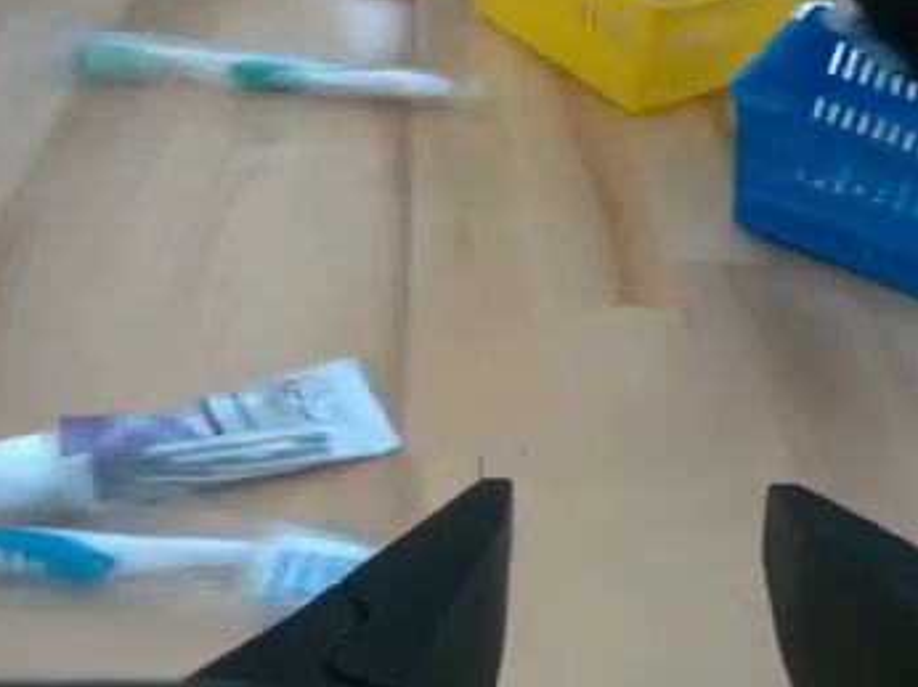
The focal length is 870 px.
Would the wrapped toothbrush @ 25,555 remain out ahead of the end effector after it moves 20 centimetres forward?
no
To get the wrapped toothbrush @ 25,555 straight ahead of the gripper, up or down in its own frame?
down
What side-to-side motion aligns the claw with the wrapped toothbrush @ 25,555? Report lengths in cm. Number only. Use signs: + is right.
-13.4
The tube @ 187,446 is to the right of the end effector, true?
no
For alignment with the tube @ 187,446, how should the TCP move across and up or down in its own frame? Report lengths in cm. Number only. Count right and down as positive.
-10.5, 3.7
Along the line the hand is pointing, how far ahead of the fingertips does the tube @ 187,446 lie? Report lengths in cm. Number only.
9.3
